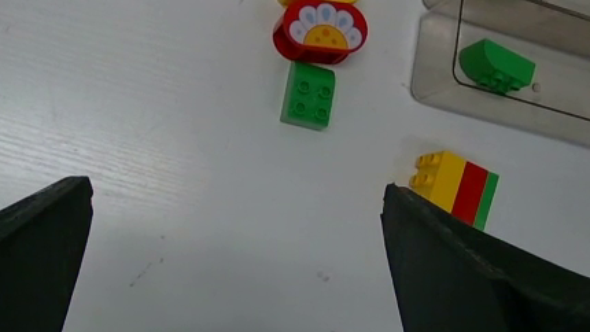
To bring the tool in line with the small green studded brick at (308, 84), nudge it right.
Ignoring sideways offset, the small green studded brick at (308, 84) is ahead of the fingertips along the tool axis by 190 millimetres.
